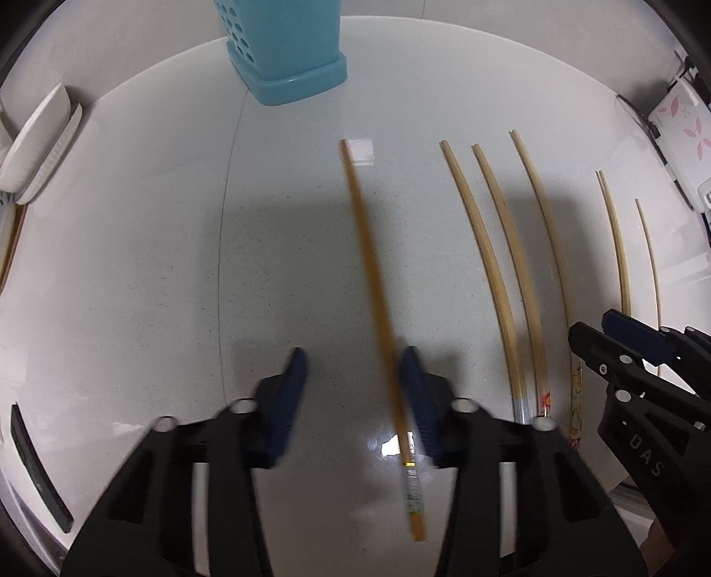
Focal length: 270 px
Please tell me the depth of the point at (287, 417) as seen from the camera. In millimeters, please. Looks like 83 mm.
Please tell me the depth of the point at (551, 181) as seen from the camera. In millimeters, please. Looks like 155 mm.
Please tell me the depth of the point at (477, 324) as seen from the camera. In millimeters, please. Looks like 131 mm.
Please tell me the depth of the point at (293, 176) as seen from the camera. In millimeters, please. Looks like 150 mm.
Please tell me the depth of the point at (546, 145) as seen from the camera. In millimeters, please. Looks like 163 mm.
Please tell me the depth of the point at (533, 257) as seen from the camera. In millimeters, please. Looks like 140 mm.
